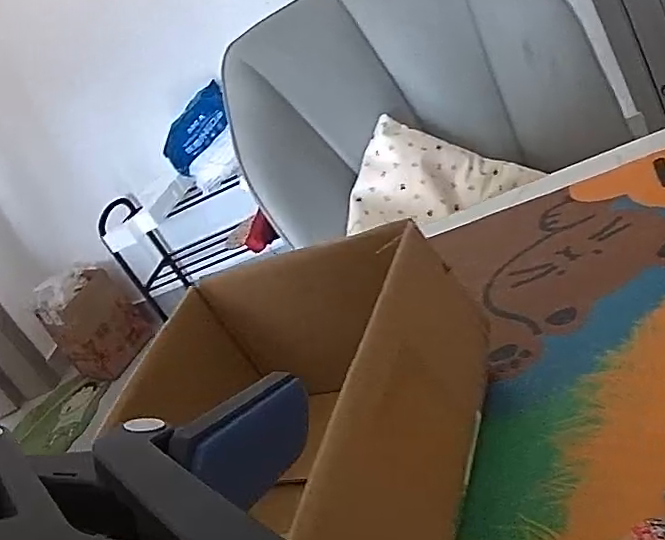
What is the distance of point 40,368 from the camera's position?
2.796 m

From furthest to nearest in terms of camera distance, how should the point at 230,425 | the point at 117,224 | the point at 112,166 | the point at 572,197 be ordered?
the point at 112,166, the point at 117,224, the point at 572,197, the point at 230,425

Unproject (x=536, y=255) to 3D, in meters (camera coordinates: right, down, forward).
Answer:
(0.128, -0.009, 0.457)

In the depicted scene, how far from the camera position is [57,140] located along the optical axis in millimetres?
2409

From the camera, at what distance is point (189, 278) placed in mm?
2492

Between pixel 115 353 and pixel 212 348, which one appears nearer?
pixel 212 348

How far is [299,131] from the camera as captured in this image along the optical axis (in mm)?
892

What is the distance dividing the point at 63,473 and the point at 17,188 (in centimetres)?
275.5

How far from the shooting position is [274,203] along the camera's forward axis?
855 mm

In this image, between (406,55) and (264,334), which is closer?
(264,334)

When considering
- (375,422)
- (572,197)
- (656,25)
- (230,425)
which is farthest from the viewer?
(656,25)

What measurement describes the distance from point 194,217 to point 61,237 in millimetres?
685

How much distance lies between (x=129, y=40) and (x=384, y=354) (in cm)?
205.9

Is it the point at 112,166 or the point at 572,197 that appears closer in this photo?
the point at 572,197

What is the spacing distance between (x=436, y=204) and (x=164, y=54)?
4.892ft

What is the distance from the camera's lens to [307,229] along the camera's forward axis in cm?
86.3

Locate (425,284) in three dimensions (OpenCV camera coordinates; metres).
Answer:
(0.042, 0.006, 0.335)

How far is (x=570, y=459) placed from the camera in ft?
1.027

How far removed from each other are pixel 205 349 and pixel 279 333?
0.146 ft

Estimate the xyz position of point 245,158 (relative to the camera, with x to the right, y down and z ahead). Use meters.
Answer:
(-0.103, -0.126, 0.861)

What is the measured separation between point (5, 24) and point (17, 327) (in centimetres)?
113.8

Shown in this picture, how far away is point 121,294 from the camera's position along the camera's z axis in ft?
8.682

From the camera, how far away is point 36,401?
112.57 inches
